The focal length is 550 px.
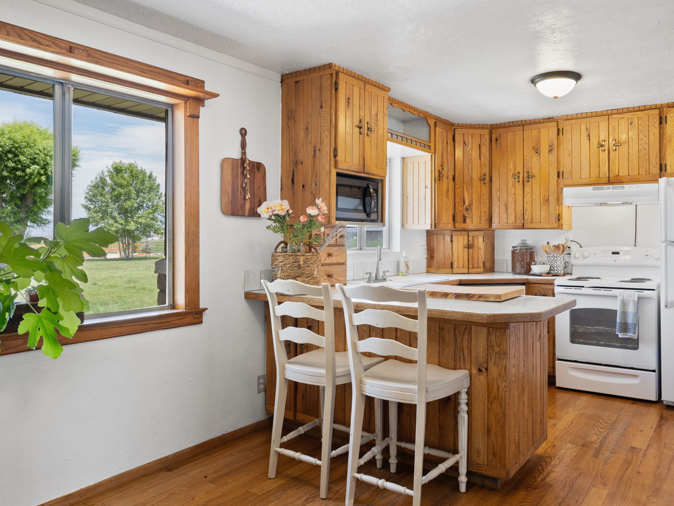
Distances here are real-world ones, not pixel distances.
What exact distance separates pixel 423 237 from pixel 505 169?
1.00 meters

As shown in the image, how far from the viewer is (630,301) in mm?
3899

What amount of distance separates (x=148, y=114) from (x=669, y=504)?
321 centimetres

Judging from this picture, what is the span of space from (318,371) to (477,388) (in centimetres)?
76

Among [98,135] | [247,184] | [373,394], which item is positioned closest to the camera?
[373,394]

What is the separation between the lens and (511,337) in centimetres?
252

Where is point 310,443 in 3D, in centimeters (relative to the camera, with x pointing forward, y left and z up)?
(324, 15, -109)

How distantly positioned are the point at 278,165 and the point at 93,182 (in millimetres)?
1190

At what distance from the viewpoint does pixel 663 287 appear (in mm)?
3718

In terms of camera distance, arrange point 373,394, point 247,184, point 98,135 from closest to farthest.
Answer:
point 373,394, point 98,135, point 247,184

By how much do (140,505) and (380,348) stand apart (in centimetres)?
131

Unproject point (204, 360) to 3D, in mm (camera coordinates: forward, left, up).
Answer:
(3221, 739, -603)

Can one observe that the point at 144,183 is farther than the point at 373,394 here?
Yes

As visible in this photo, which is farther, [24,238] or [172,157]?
[172,157]

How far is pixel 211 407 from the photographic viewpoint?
128 inches

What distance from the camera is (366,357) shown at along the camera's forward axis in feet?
9.60

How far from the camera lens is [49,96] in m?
2.65

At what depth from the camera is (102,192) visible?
9.40 ft

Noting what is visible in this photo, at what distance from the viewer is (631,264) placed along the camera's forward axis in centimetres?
445

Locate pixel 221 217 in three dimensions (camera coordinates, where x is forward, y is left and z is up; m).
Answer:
(3.32, 0.67, 0.21)

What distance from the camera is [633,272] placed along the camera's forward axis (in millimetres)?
4451

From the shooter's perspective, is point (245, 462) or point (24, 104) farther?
point (245, 462)

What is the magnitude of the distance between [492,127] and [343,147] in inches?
84.1
